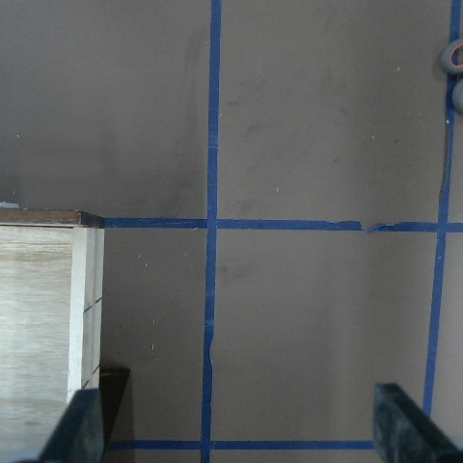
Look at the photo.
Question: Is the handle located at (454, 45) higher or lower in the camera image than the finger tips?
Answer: higher

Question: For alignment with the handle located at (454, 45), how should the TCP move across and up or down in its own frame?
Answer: 23.2 cm to the right, 21.0 cm up

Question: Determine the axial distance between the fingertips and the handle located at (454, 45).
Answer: 29.8 cm

